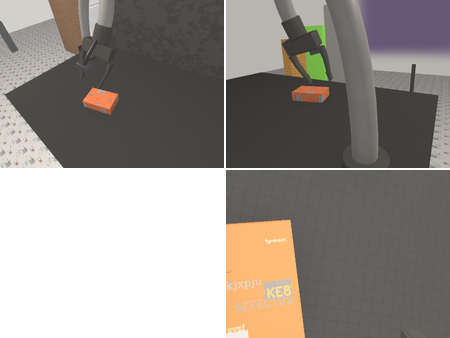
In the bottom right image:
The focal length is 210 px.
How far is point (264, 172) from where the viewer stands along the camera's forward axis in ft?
0.558

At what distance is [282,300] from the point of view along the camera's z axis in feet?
0.433

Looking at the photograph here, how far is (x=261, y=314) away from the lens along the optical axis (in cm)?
12.7

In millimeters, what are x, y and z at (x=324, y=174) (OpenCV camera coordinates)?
(-13, -70, 189)

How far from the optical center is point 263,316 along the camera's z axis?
0.416 feet

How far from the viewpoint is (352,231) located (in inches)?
7.65

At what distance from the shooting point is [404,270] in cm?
21.0

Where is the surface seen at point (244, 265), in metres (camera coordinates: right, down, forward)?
(-0.058, 0.007, 0.125)

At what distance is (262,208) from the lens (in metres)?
0.167

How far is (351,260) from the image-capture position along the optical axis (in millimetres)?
191

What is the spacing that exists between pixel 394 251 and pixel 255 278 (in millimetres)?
133

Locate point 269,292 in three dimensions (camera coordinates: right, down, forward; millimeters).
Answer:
(-43, 24, 130)

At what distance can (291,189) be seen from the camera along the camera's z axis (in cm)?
17.7
